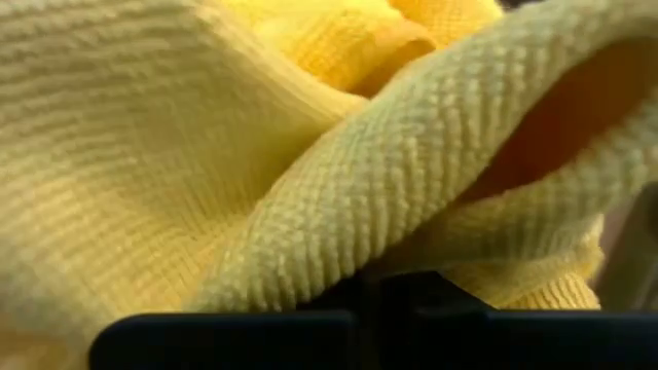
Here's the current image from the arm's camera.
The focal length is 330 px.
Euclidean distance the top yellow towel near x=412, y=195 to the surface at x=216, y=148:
53 millimeters
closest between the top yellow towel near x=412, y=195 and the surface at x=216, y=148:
the top yellow towel near x=412, y=195
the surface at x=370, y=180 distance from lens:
65 millimeters
